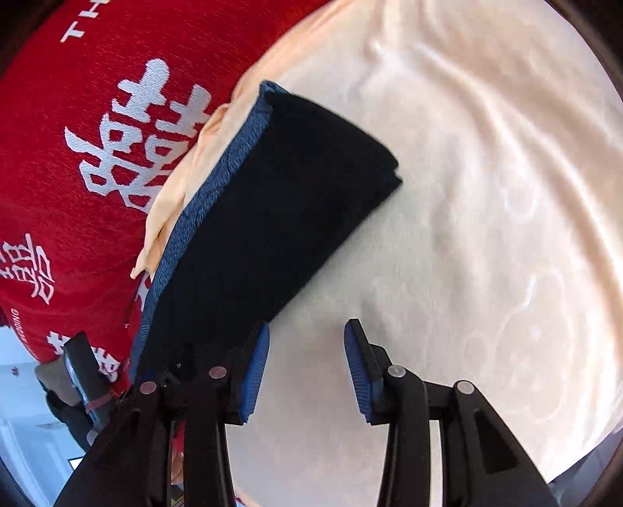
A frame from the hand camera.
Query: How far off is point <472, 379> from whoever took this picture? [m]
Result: Estimated at 0.090 m.
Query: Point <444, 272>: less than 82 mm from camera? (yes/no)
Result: no
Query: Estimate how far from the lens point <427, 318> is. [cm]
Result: Looks like 11.0 cm.
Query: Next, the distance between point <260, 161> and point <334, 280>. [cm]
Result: About 10.2 cm apart.
